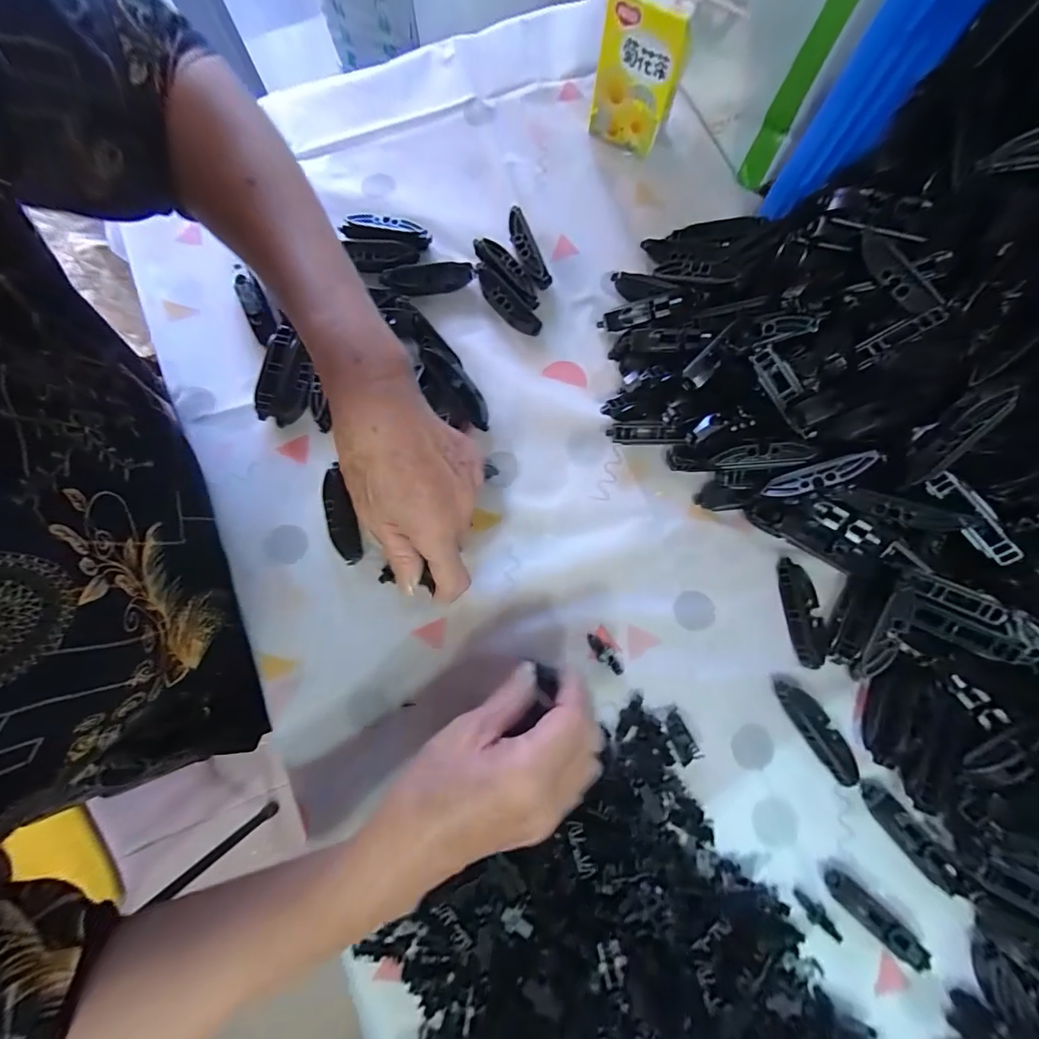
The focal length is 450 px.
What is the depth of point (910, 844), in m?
0.311
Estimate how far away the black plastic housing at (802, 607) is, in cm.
35.1
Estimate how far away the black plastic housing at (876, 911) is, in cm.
31.0
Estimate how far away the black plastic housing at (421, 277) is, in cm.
39.9
